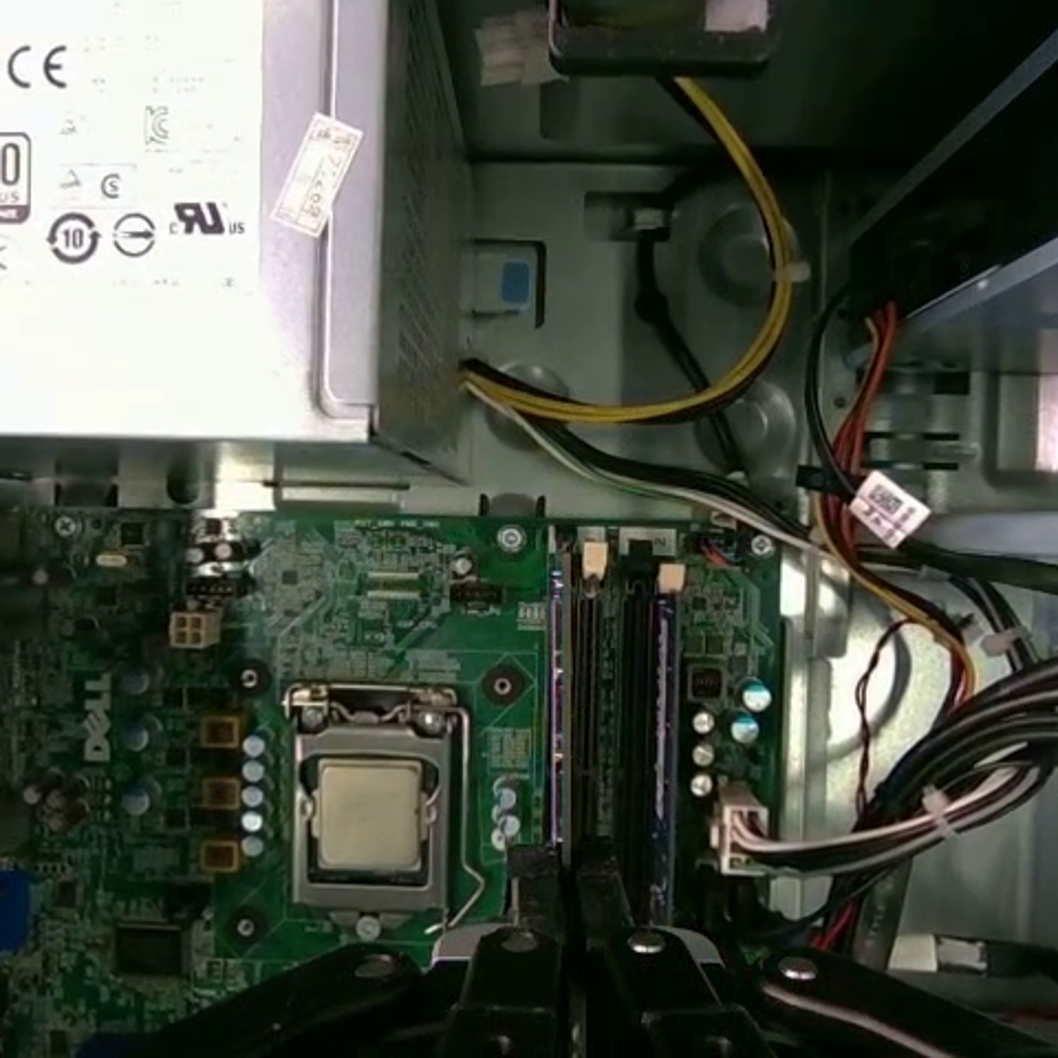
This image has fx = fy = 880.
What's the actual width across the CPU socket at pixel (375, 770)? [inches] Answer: A gripper closing on the CPU socket at pixel (375, 770) needs an opening of about 1.7 in.
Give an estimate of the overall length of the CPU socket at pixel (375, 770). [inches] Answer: Tip to tip, the CPU socket at pixel (375, 770) measures about 2.6 in.
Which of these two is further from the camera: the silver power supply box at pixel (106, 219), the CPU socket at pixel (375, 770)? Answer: Of the silver power supply box at pixel (106, 219) and the CPU socket at pixel (375, 770), the more distant from the viewpoint is the CPU socket.
